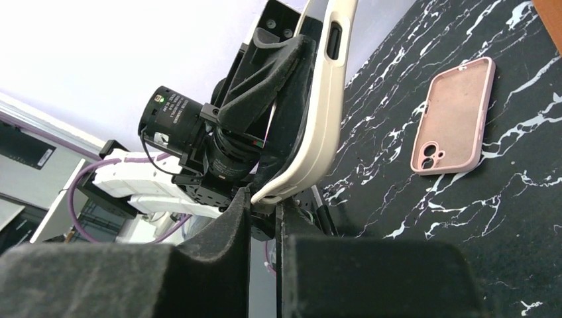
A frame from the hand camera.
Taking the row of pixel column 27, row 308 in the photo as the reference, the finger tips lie above it.
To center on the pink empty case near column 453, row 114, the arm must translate right.
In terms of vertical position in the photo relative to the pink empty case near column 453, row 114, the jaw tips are further down.
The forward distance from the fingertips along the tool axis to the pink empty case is 17.7 cm.
